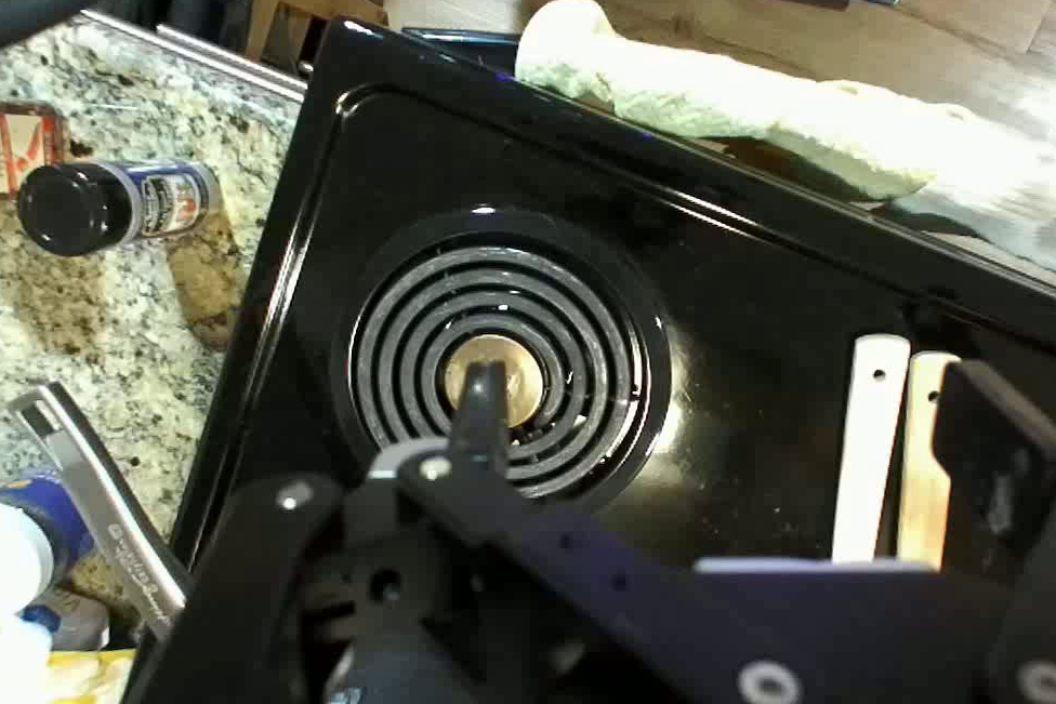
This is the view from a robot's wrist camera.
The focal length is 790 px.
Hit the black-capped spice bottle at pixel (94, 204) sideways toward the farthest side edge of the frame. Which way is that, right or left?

right

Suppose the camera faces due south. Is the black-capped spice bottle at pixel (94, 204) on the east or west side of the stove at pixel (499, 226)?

east

